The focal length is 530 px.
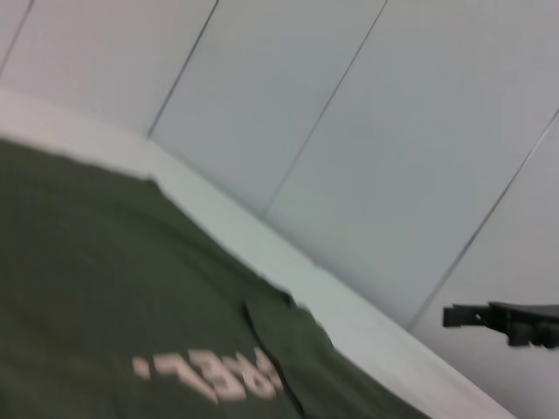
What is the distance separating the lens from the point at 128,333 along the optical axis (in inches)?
16.60

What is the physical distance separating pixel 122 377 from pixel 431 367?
0.558 meters

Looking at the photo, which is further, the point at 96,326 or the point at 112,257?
the point at 112,257

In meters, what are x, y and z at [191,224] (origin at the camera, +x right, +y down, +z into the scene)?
(-0.119, 0.017, 0.771)

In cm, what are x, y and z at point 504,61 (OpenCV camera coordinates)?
(39.1, -25.7, 91.2)

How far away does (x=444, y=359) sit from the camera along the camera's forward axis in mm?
903

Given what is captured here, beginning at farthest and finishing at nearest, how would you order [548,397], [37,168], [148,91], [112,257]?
[148,91] > [548,397] > [37,168] > [112,257]

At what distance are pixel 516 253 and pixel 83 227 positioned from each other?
26.37 inches

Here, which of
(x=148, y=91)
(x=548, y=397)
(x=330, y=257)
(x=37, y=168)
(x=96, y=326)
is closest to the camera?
(x=96, y=326)

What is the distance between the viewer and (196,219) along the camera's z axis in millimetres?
833

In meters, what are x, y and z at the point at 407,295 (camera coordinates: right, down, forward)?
(0.237, 0.147, 0.944)

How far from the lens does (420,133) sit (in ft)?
3.165

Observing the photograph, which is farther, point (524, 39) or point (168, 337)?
point (524, 39)

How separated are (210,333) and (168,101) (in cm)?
85.6

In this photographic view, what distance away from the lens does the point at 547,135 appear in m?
0.871

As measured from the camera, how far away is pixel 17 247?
1.490ft

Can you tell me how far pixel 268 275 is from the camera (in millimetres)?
773

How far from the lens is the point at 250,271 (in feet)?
2.322

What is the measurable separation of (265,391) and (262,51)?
84.7 centimetres

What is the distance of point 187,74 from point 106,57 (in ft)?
0.654

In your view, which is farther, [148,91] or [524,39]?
[148,91]

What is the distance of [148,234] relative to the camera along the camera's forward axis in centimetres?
64.4

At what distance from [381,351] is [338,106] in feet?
1.667
